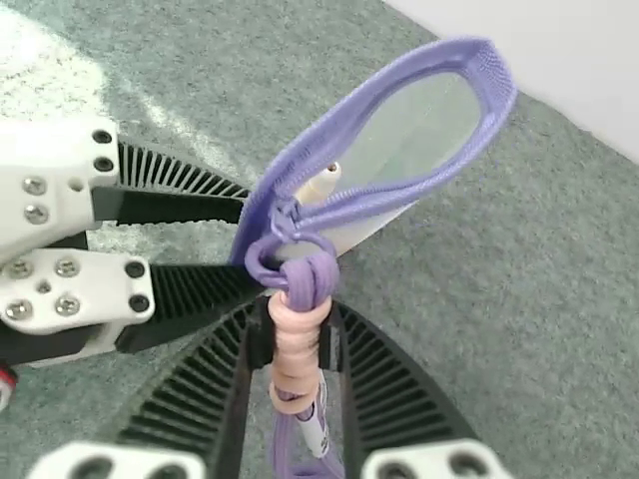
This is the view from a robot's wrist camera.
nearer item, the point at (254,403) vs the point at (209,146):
The point at (254,403)
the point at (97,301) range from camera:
12.3cm
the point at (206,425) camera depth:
8.4cm
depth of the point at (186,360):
9.9cm
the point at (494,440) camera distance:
33.3cm
